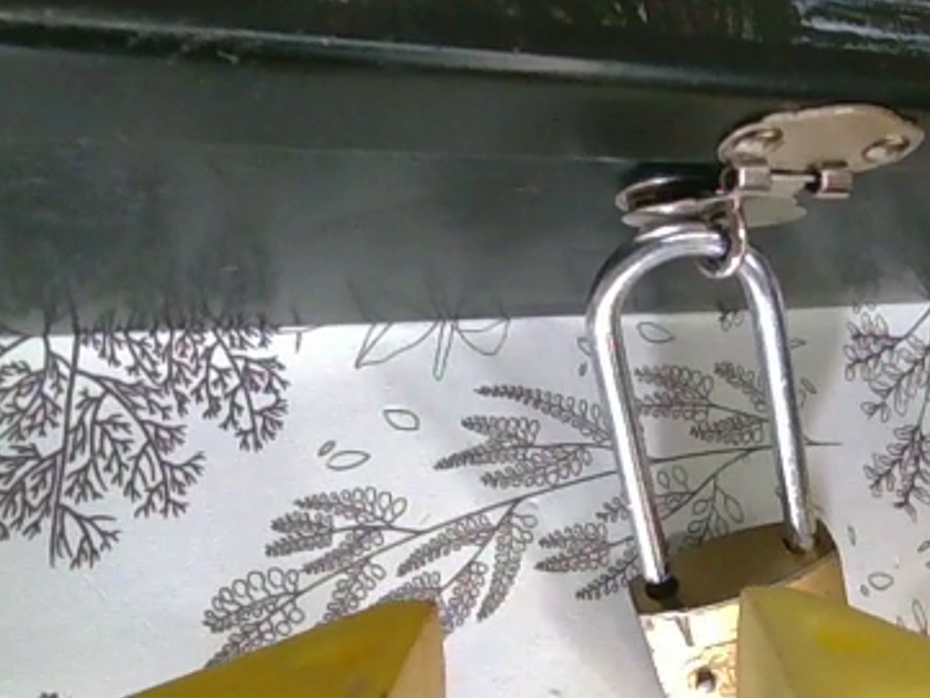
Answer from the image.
TCP delta to the hasp located at [810, 145] - Right: 0.02 meters / up: 0.04 meters / forward: 0.03 meters.
